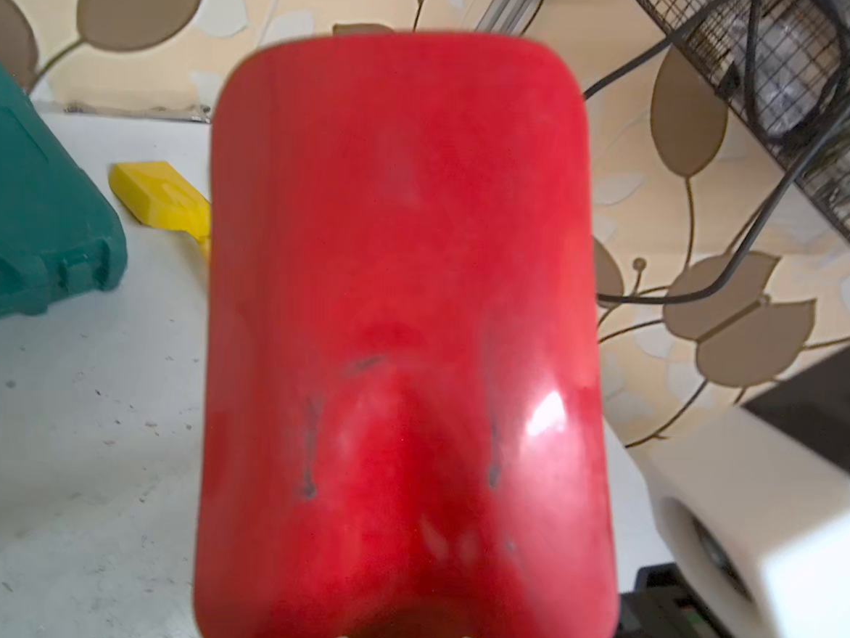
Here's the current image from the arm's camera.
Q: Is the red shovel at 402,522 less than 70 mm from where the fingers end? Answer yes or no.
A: yes
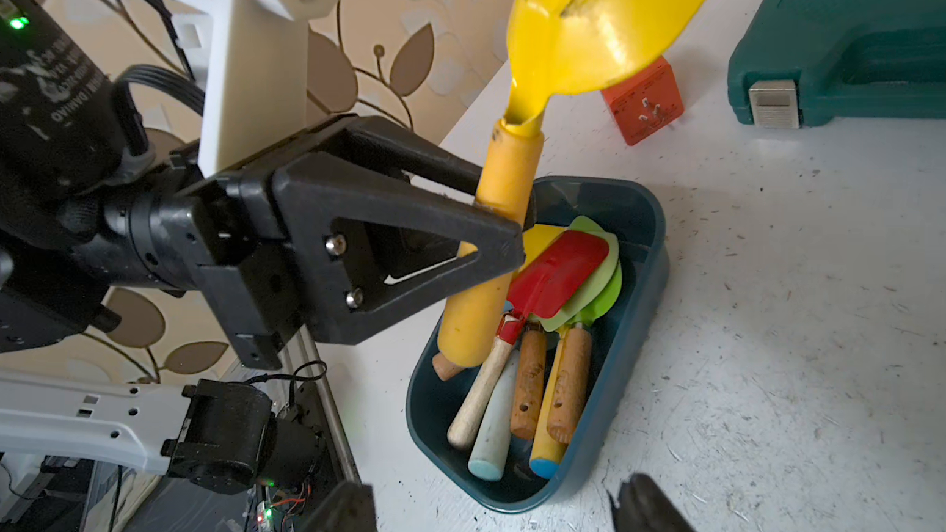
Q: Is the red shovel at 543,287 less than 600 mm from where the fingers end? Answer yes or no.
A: yes
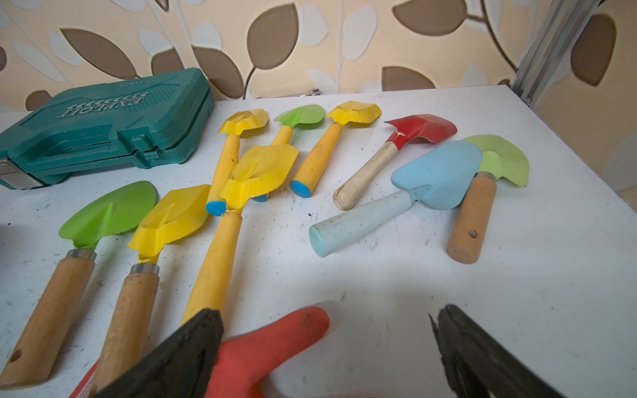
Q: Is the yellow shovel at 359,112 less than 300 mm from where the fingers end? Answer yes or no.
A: yes
